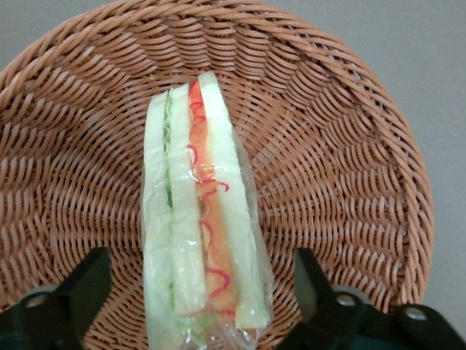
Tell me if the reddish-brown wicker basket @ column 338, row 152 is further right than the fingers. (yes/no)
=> yes
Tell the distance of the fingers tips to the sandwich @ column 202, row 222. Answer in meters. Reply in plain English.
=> The separation between the fingertips and the sandwich @ column 202, row 222 measures 0.03 meters.
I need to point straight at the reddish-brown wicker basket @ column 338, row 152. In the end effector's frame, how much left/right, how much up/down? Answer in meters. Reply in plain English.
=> To center the reddish-brown wicker basket @ column 338, row 152 on the tool axis, the gripper moves 0.09 meters right and 0.04 meters up.
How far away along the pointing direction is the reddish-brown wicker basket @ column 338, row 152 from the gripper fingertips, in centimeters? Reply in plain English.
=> Along where the gripper points, the separation between its tips and the reddish-brown wicker basket @ column 338, row 152 is 8 centimeters.
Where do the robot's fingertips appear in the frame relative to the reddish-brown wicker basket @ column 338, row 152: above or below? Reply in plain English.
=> The robot's fingertips appear below the reddish-brown wicker basket @ column 338, row 152 in the frame.
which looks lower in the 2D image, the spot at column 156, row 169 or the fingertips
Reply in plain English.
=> The fingertips are lower in the 2D image.
